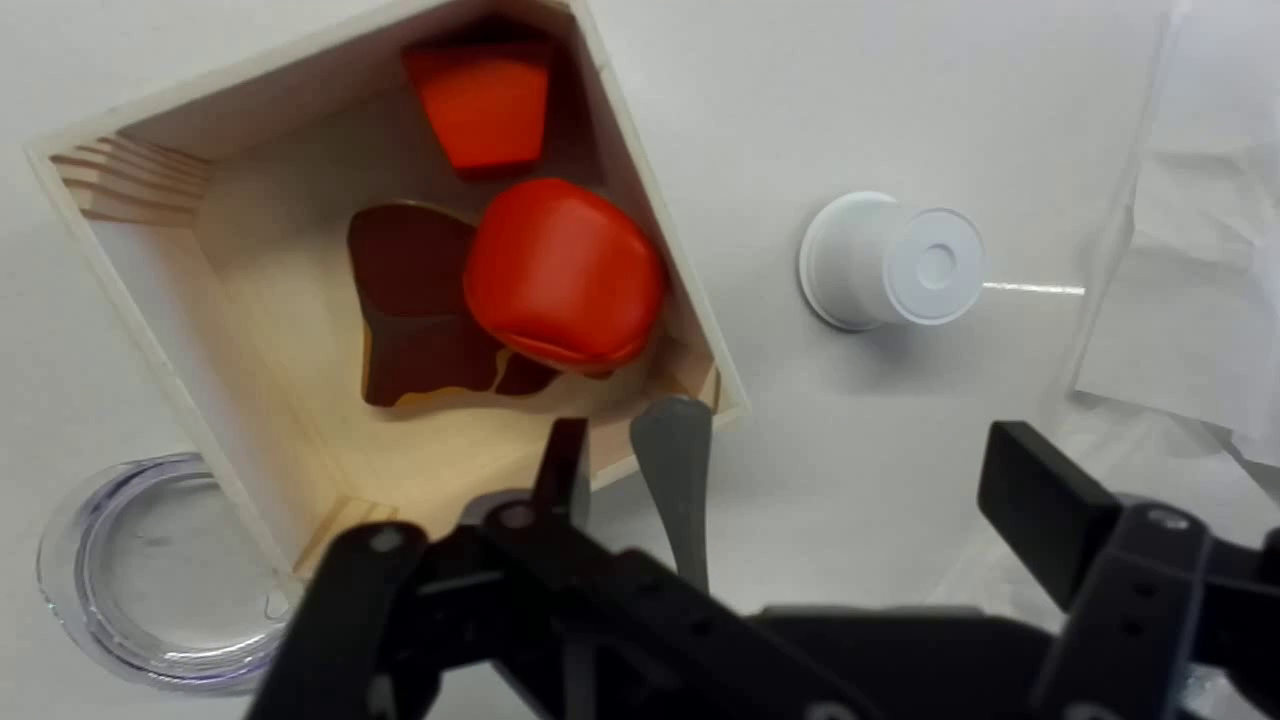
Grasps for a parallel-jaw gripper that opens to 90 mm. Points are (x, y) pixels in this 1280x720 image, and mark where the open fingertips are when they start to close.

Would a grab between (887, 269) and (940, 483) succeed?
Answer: No

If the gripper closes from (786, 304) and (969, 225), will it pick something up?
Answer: Yes

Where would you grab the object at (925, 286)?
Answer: [[865, 348], [879, 173]]

